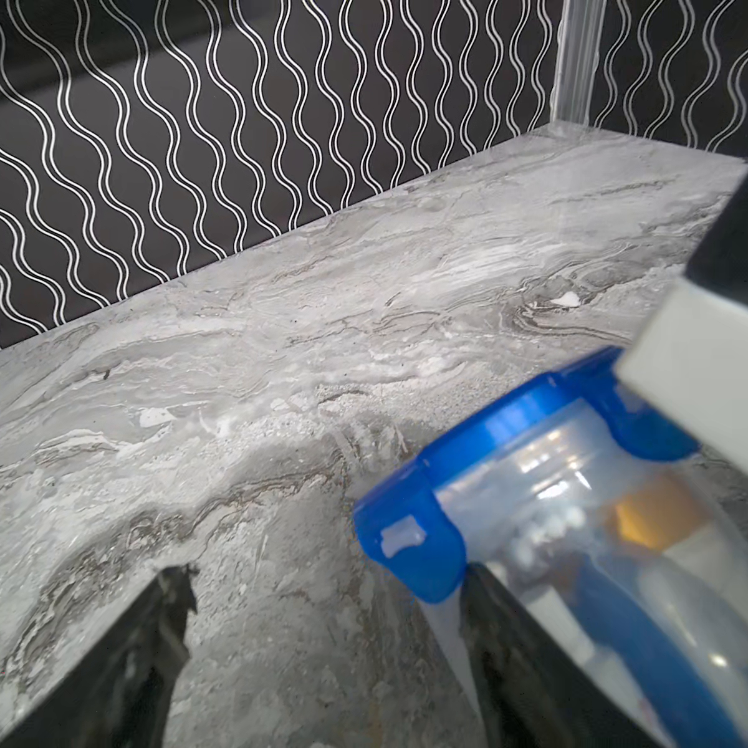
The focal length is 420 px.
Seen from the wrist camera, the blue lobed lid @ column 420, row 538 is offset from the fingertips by 22 mm right.
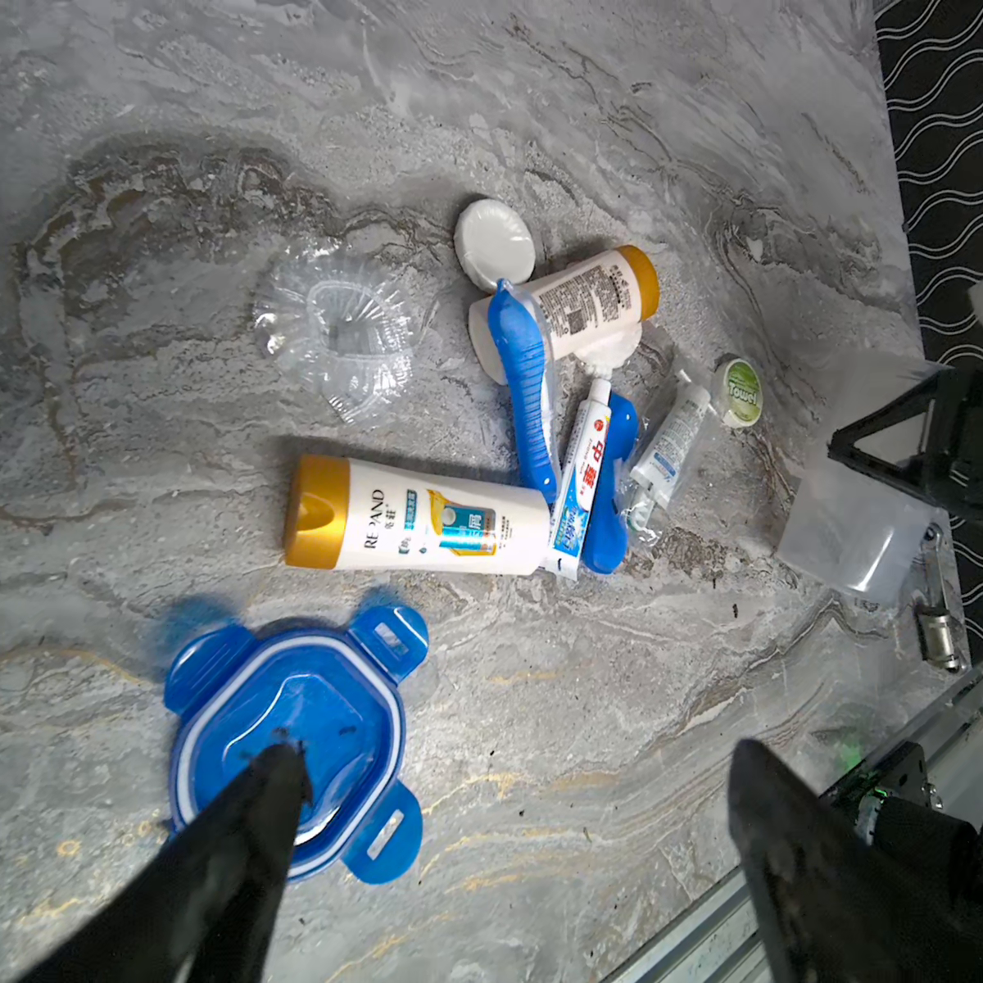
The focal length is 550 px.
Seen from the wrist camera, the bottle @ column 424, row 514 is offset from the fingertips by 40 mm left.
